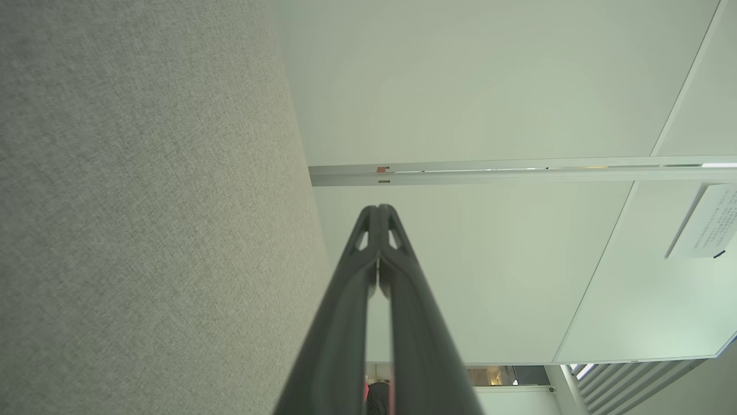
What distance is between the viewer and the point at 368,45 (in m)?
0.605

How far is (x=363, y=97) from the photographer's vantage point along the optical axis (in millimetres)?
657

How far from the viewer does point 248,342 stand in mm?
267

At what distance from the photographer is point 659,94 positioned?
0.566 metres

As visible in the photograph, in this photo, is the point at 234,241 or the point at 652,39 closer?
the point at 234,241

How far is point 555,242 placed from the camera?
78.7cm

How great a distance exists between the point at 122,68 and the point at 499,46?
24.68 inches

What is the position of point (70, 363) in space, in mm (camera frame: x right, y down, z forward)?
(-146, 81, 127)

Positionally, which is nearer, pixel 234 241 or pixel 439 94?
pixel 234 241

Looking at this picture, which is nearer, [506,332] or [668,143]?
[668,143]

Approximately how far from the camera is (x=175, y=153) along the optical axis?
184 millimetres

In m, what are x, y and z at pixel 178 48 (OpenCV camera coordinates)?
(-0.128, -0.102, 0.184)

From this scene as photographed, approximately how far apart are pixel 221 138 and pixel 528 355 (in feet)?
4.236

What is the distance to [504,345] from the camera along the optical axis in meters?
1.039

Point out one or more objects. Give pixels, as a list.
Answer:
- paper notice [705,221]

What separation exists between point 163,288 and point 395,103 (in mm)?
589

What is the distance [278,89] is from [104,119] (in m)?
0.226

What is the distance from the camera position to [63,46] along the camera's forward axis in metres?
0.119
